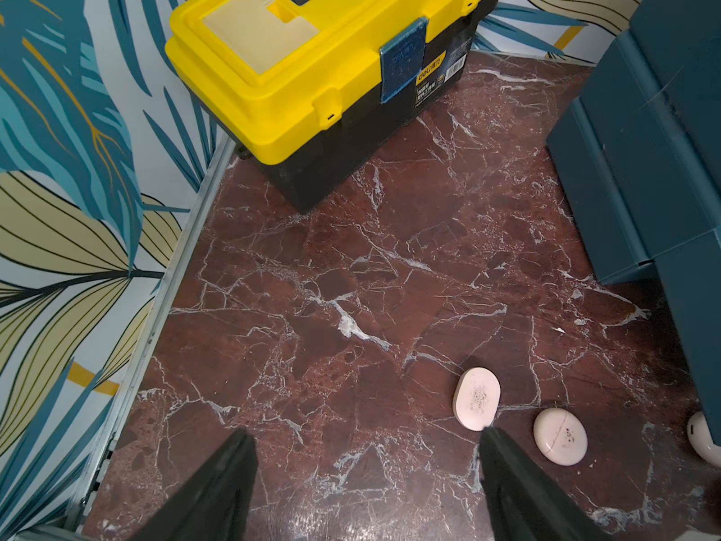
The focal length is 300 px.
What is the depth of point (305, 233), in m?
0.404
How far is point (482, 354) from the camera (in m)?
0.350
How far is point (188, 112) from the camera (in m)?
0.436
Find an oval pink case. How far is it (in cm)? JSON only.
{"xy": [476, 398], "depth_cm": 31.1}
